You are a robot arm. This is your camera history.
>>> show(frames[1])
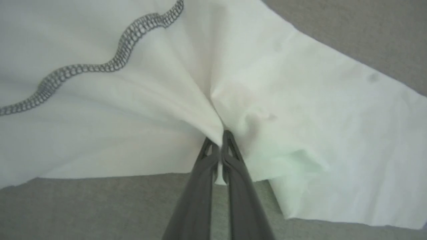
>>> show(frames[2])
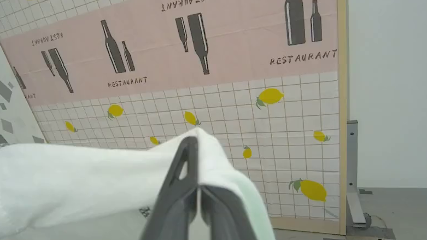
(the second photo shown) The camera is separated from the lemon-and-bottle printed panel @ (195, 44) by 33 inches.
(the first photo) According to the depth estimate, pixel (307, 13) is 5 inches from the camera.
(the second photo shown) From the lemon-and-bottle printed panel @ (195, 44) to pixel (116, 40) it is 11 inches.
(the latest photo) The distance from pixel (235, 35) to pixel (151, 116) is 17 inches.
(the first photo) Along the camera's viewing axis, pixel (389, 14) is 5 inches out.
